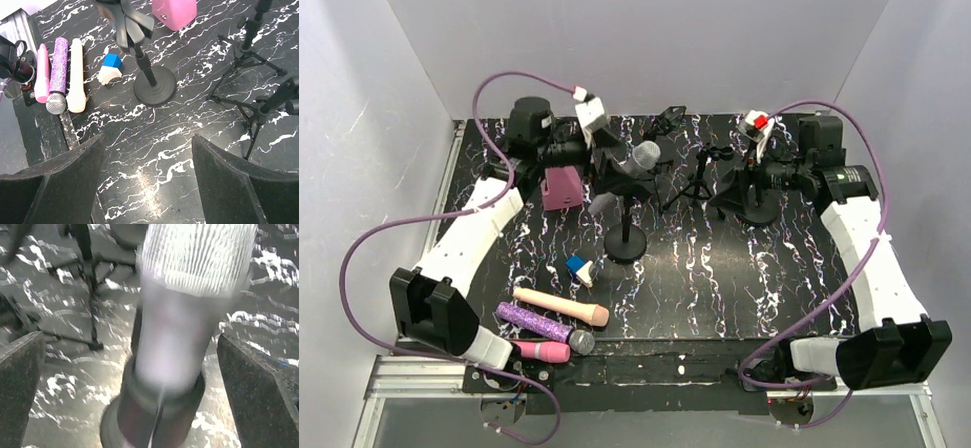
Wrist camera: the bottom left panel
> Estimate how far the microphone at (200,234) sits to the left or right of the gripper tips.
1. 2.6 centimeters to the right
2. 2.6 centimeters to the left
1
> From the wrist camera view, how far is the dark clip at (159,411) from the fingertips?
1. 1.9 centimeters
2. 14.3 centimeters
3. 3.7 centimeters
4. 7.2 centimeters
3
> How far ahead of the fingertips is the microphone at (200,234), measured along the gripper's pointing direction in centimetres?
0.7 centimeters.
